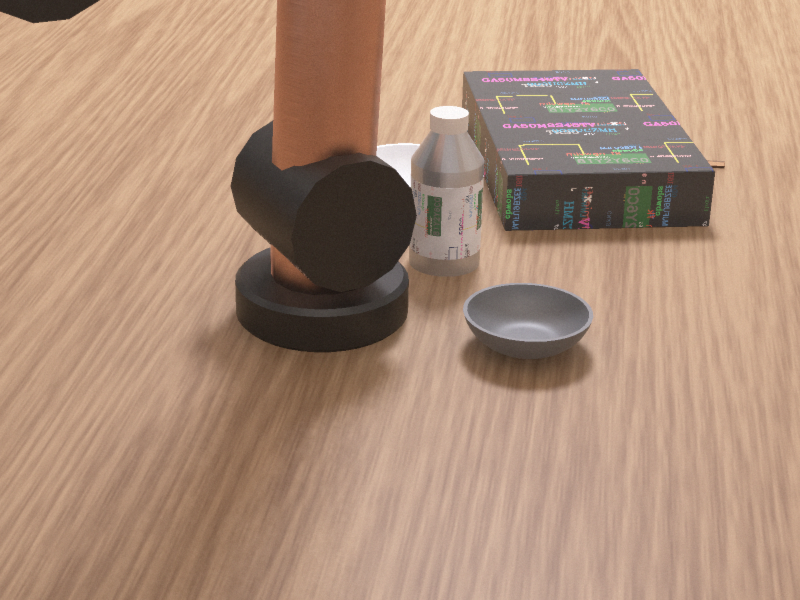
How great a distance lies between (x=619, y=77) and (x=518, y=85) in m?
0.107

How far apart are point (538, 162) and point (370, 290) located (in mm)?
261

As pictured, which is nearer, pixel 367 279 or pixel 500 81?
pixel 367 279

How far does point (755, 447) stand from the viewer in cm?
103.0

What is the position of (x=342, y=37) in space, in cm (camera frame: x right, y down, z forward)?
(-3.9, -17.8, 106.0)

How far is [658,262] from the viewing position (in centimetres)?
128.6

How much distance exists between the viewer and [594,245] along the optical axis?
4.309 feet

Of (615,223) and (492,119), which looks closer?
(615,223)

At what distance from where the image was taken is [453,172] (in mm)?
1214

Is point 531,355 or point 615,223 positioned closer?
point 531,355

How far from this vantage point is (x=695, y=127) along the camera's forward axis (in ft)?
5.173

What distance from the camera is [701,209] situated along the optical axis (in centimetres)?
134.5

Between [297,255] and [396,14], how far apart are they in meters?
0.886

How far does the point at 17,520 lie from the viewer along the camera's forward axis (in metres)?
0.939

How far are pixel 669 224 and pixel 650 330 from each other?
0.198 metres

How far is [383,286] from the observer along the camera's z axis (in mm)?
1155

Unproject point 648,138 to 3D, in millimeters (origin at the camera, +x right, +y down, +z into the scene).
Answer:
(222, -144, 1397)
